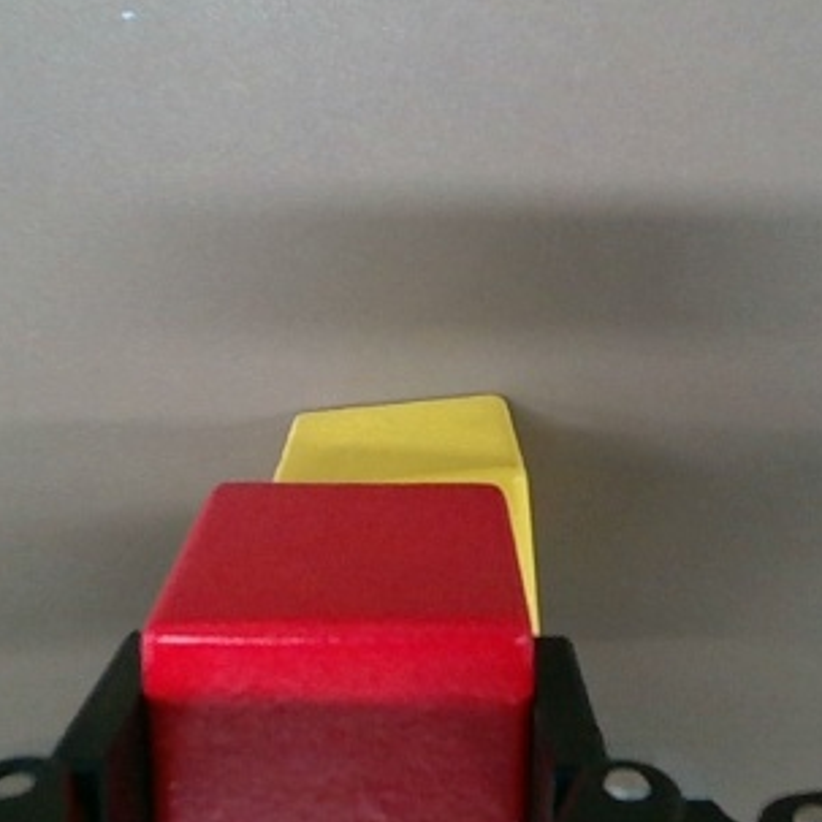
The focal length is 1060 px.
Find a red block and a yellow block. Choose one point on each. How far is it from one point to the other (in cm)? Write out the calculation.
Red block: at (340, 676), depth ≈ 12.8 cm
Yellow block: at (462, 438), depth ≈ 22.0 cm
Offset in the image plane ≈ 2.6 cm
Depth offset = 22.0 - 12.8 = 9.2 cm
Distance = √(offset in the image plane² + depth offset²) = √(2.6² + 9.2²) = 9.6 cm
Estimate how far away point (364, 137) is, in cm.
22.8
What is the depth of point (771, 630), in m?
0.257
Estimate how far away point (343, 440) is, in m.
0.222
